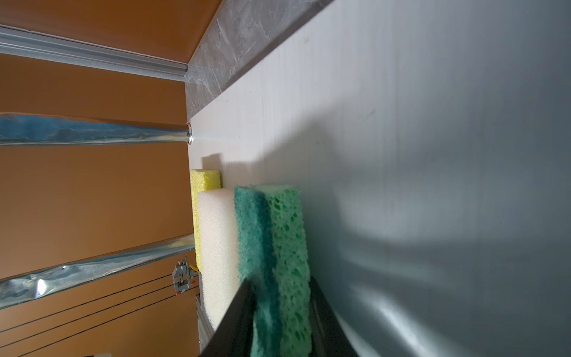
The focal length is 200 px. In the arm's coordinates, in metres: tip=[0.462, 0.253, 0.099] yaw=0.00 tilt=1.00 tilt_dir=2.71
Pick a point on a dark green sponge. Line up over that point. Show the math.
Dark green sponge: at (278, 235)
Going straight down, the gripper lands at: (311, 274)
Gap right in the picture ≈ 0.010 m, after correcting for the viewing angle (in raw pixels, the point is left of the landing spot)
Gap up in the picture ≈ 0.030 m
Picture right, in the arm's axes = (cos(yaw), sin(yaw)) = (cos(0.00), sin(0.00)) = (1.000, 0.000)
Picture up, in the arm's axes = (-sin(yaw), cos(yaw)) = (0.000, 1.000)
Move = gap right * picture right + gap up * picture up = 0.010 * (1.000, 0.000) + 0.030 * (0.000, 1.000) = (0.010, 0.030) m
Target = tip + move = (0.462, 0.253) + (0.010, 0.030) = (0.472, 0.283) m
Distance to move = sqrt(0.010^2 + 0.030^2) = 0.032 m
Lined up already (within 0.02 m)? 0.032 >= 0.02, so no
